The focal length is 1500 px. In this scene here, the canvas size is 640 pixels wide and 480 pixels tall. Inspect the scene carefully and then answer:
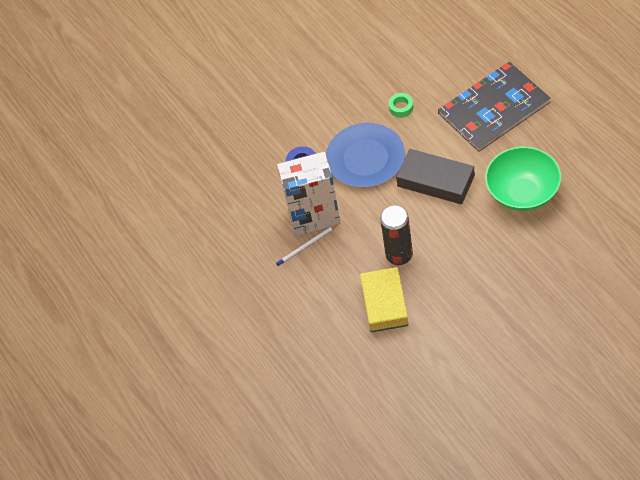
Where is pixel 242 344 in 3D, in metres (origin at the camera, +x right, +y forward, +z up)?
(-0.146, 2.818, -0.196)

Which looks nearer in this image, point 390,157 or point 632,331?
point 632,331

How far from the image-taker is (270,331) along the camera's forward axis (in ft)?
9.274

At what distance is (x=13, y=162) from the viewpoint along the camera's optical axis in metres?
3.118

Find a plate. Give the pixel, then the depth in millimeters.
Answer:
(365, 154), 3020 millimeters

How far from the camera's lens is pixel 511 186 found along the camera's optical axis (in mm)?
2938

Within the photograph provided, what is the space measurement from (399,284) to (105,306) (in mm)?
573

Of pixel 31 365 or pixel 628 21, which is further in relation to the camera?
pixel 628 21

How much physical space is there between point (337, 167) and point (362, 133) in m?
0.096

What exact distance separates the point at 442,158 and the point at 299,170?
1.021 feet

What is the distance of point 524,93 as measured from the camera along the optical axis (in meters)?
3.045

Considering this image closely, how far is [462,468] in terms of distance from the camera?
263.1 centimetres

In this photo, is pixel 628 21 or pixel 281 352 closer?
pixel 281 352

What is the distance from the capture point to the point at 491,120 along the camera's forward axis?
9.899 feet

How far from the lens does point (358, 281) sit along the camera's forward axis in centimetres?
286.4

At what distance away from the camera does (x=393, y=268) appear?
2.829 m

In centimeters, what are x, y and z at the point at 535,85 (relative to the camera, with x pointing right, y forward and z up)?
(43.9, 305.3, 31.5)

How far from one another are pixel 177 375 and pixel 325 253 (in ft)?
1.227
